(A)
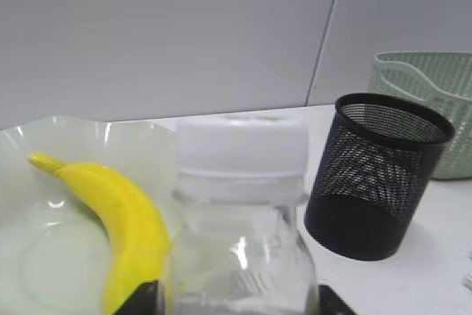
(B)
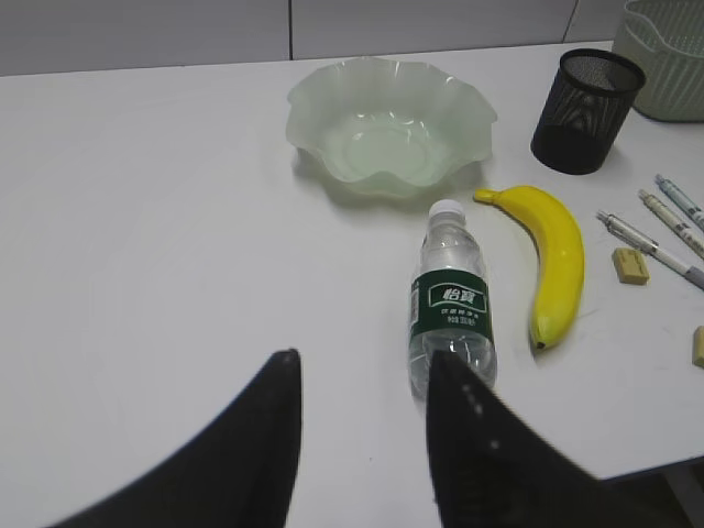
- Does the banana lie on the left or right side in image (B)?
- right
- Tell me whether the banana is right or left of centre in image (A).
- left
